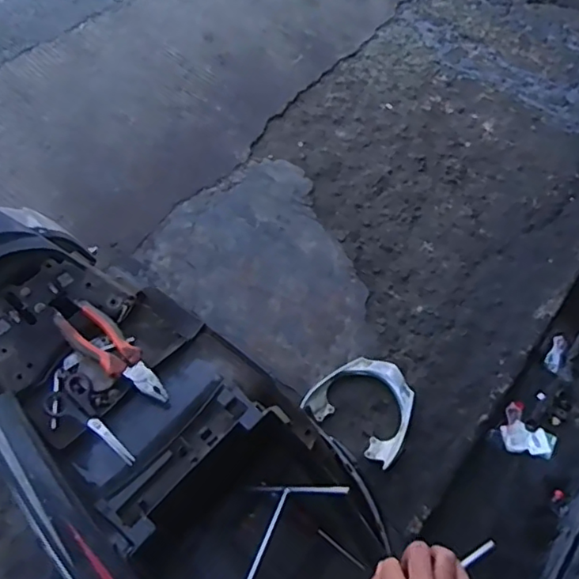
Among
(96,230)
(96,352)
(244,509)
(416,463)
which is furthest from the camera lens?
(96,230)

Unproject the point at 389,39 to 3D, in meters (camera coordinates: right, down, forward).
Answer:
(0.385, -0.961, 2.160)

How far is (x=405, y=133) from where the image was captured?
1924mm

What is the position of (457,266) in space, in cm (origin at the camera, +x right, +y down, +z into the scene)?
(50.1, -6.7, 167.1)

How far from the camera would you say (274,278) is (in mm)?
1617

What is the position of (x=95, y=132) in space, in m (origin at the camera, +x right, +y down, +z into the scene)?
(-0.651, -0.527, 1.882)

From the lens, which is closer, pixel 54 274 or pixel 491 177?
pixel 54 274

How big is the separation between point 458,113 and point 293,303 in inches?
37.80

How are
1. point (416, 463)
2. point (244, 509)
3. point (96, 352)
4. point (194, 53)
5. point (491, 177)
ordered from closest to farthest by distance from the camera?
point (96, 352), point (244, 509), point (416, 463), point (491, 177), point (194, 53)

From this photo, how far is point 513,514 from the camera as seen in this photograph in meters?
1.346

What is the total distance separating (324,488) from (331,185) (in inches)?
49.01

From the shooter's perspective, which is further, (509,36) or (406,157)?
(509,36)

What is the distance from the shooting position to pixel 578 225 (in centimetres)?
173.0

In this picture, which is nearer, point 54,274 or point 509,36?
point 54,274

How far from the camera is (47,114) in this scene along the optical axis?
1893 mm

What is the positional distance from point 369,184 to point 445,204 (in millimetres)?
249

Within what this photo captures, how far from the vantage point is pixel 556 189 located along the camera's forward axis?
1806mm

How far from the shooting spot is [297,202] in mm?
1774

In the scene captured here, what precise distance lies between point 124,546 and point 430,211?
139.4 centimetres

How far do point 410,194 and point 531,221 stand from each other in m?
0.382

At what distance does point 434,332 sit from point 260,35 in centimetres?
136.2

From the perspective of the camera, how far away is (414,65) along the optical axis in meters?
2.093

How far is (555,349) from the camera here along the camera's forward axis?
1.562 metres
